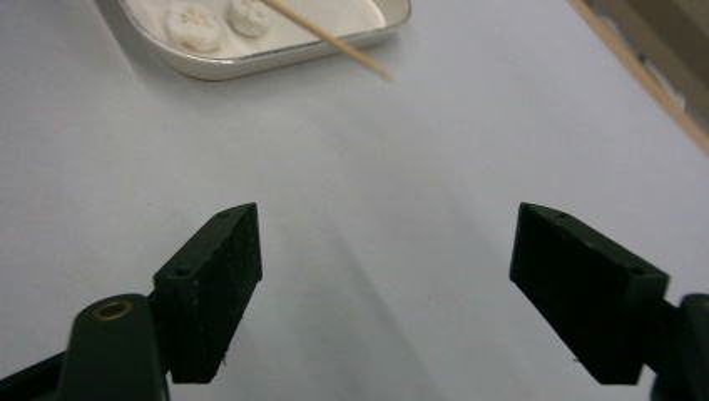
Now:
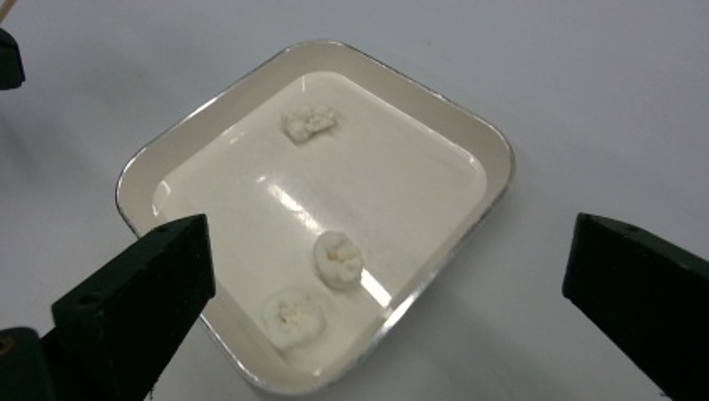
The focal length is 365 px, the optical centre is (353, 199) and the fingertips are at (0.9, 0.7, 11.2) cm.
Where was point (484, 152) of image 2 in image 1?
[386, 3]
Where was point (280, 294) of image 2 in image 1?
[191, 3]
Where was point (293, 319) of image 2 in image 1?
[193, 25]
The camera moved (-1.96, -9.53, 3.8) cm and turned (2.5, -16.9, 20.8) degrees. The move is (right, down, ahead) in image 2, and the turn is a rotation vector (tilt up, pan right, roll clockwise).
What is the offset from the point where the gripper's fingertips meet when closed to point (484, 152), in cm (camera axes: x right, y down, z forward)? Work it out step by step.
Same point in image 1: (386, 3)
Lens distortion: small
Corrected for the turn = (386, 3) rotated by (-2.5, 16.9, -20.8) degrees = (423, -3)
Parallax in y = -3 - 152 = -155 px
Pixels from centre = -3 - 199 = -202 px
Depth = (focal length * move down - pixels from centre * move ahead) / parallax = (365 * (-9.53) - (-202) * 3.8) / (-155) = (-3478.45 - (-767.6)) / (-155) = -2710.85 / (-155) = 17.5 cm
Right of the camera = (x - centre x) * depth / focal length = (484 - 353) * 17.5 / 365 = 6.3 cm
Down from the camera = (y - centre y) * depth / focal length = (152 - 199) * 17.5 / 365 = -2.3 cm
Offset = (right, down, depth) - fingertips = (6.3, -2.3, 17.5) - (0.9, 0.7, 11.2) = (5.4, -3.0, 6.3) cm
Would closing now pinch that exact spot? no
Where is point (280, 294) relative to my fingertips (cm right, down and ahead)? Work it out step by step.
Same point in image 1: (191, 3)
Lens distortion: small
Corrected for the turn = (191, 3) rotated by (-2.5, 16.9, -20.8) degrees = (260, 85)
Parallax in y = 85 - 294 = -209 px
Pixels from centre = 85 - 199 = -114 px
Depth = (focal length * move down - pixels from centre * move ahead) / parallax = (365 * (-9.53) - (-114) * 3.8) / (-209) = (-3478.45 - (-433.2)) / (-209) = -3045.25 / (-209) = 14.6 cm
Right of the camera = (x - centre x) * depth / focal length = (280 - 353) * 14.6 / 365 = -2.9 cm
Down from the camera = (y - centre y) * depth / focal length = (294 - 199) * 14.6 / 365 = 3.8 cm
Offset = (right, down, depth) - fingertips = (-2.9, 3.8, 14.6) - (0.9, 0.7, 11.2) = (-3.8, 3.1, 3.4) cm
Would closing now pinch that exact spot? no
